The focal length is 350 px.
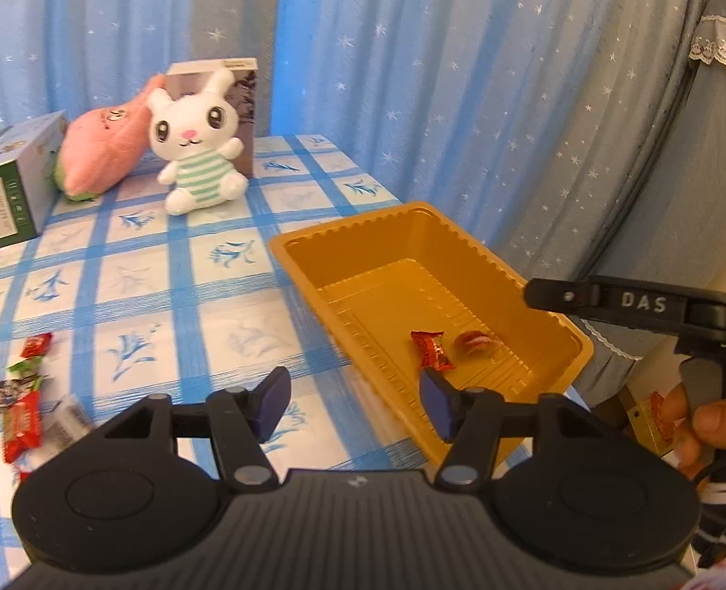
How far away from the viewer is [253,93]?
43.6cm

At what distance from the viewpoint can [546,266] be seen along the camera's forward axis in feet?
3.787

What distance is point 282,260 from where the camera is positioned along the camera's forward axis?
30.8 centimetres

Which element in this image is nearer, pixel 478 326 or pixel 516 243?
pixel 478 326

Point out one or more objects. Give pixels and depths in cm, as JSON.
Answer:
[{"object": "pink plush", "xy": [106, 150], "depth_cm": 38.3}, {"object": "checked tablecloth", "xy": [144, 292], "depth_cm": 32.7}, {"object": "white bunny plush", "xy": [196, 141], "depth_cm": 38.1}, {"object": "orange plastic tray", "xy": [492, 301], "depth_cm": 37.2}]

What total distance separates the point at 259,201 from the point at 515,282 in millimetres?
357

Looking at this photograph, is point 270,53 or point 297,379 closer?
point 297,379

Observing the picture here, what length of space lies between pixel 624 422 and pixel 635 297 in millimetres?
1390

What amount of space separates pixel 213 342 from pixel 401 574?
1.002 feet

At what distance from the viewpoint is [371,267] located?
41.4 centimetres

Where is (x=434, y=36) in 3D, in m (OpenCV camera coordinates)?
(0.153, -0.541, 0.587)

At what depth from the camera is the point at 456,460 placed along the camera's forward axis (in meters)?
0.066

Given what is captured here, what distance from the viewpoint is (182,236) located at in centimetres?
40.0

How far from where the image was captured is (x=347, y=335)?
0.263 m

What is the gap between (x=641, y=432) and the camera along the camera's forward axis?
2.993 feet

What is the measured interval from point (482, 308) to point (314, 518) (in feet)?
1.195

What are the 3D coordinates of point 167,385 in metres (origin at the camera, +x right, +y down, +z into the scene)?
(-0.168, 0.079, 0.266)
